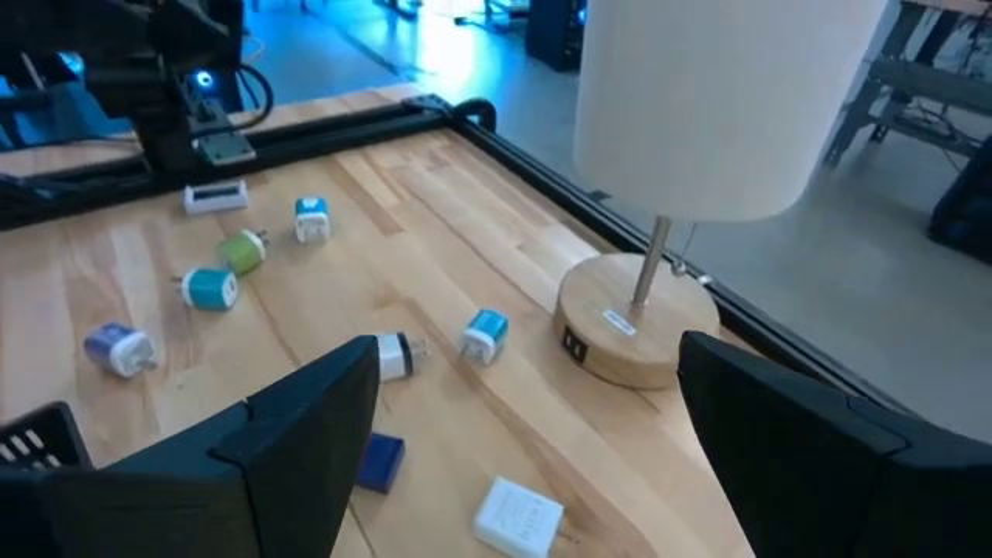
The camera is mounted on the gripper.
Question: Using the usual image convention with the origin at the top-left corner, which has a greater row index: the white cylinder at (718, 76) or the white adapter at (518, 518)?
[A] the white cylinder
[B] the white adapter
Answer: B

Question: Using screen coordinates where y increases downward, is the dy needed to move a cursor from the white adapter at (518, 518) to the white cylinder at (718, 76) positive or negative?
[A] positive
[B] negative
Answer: B

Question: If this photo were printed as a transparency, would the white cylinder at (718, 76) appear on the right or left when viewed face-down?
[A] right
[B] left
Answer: B

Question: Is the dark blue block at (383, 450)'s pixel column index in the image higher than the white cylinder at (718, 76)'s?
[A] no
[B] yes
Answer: A

